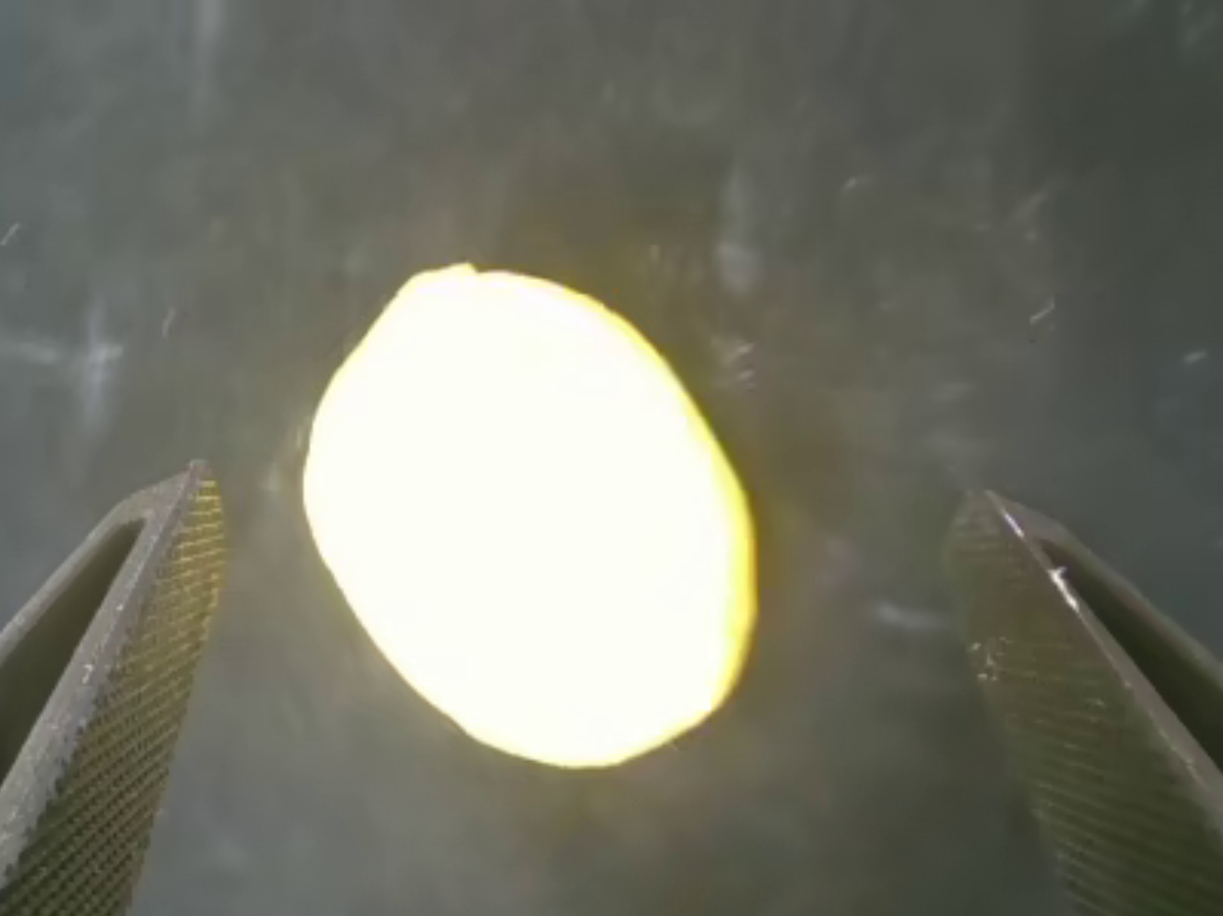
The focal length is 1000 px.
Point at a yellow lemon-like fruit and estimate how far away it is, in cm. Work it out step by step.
Pixel: (525, 503)
Edges: (389, 306), (675, 734)
Span in pixels = √((675 − 389)² + (734 − 306)²) = 515 px
Physical span ≈ 7.8 cm
Depth = focal length × physical span / span in pixels = 1000 × 7.8 / 515 = 15.1 cm
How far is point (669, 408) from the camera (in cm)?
14.4
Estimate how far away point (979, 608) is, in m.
0.121
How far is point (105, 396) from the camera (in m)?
0.189
